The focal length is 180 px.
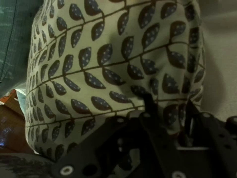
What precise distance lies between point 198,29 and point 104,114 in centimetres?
10.6

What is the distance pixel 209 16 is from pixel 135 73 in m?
0.204

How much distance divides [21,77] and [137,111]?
0.295 metres

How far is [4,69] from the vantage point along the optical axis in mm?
343

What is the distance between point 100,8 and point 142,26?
0.137 ft

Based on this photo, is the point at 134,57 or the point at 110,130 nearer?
the point at 110,130

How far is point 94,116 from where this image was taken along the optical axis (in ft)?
0.562

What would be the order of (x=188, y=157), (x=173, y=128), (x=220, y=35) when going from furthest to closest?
(x=220, y=35), (x=173, y=128), (x=188, y=157)

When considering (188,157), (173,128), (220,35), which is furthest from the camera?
(220,35)

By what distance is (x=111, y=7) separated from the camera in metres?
0.150

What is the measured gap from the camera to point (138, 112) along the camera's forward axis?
0.145 m

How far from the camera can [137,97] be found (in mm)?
152

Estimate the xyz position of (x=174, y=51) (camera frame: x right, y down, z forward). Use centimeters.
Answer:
(4.2, -2.8, 13.3)

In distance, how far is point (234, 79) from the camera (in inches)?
8.14

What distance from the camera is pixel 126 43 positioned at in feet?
0.489

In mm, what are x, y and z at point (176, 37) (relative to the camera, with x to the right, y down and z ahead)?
(44, -38, 133)

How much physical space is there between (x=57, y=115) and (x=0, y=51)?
0.229 m

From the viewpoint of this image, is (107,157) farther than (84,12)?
No

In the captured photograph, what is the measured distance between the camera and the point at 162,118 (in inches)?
5.34

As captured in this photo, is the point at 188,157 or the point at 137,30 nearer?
the point at 188,157

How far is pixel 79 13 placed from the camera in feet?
0.559

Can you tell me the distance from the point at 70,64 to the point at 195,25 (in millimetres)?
116

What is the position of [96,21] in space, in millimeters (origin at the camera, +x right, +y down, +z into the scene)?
(-19, -58, 160)
